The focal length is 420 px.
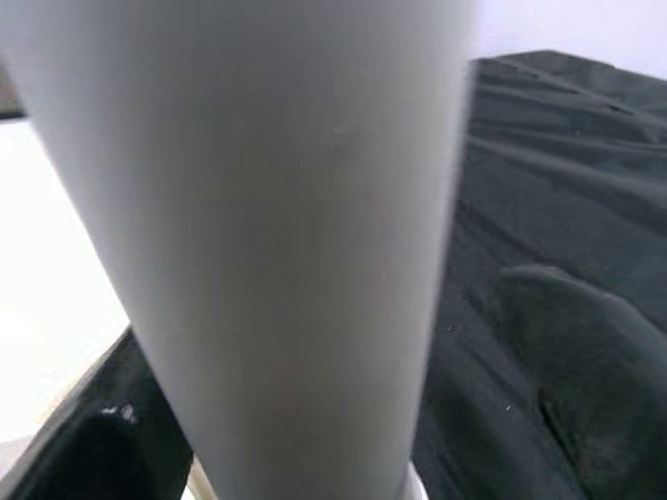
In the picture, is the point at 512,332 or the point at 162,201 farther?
the point at 512,332

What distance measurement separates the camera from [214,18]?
0.040 m

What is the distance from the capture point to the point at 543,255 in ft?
1.010

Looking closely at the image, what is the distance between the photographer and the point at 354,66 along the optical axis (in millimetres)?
51

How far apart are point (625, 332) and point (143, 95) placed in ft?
0.232

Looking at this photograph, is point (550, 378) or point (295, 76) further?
point (550, 378)

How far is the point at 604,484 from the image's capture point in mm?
62

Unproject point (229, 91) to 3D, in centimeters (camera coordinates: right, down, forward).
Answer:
(-1.0, -1.5, 4.1)

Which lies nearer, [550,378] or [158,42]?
[158,42]

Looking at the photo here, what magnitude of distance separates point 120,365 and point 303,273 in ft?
0.104

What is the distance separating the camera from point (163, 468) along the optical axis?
5.9cm

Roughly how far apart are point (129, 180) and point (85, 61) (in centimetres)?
1.3

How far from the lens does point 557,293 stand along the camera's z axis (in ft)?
0.250

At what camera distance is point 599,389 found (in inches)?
2.44

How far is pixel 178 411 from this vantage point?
0.061 m

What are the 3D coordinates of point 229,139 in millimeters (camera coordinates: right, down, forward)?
(-10, -10, 42)

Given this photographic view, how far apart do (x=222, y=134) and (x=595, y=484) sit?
0.238ft

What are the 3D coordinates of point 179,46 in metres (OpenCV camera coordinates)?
(-0.015, -0.019, 0.040)

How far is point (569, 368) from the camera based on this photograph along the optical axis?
68 mm

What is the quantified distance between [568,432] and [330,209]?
56mm
